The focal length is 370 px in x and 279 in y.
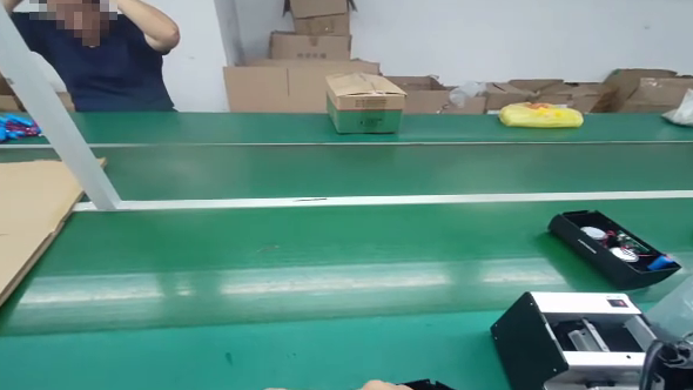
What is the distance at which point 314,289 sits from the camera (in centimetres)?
61.0

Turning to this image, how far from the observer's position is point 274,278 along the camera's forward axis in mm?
635

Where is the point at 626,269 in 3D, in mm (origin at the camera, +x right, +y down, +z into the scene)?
(513, 183, 659)

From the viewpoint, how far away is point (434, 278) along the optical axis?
64.8cm

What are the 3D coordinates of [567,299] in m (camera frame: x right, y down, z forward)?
(0.271, 0.170, 0.431)

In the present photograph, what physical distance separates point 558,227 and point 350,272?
456mm

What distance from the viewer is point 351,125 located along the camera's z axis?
4.288 ft

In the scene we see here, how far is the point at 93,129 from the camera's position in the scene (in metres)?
1.584

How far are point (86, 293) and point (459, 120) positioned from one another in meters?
1.431

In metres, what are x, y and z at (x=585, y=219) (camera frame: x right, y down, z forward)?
(0.507, 0.073, 0.786)

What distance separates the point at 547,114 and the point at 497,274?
3.468 feet

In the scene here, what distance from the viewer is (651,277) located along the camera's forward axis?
2.105 feet

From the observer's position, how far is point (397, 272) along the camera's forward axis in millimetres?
658

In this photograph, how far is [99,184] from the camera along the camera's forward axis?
0.776 meters

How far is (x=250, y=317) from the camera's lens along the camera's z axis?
0.545 metres

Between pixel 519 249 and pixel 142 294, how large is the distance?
0.715 m

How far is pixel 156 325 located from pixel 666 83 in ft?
13.940
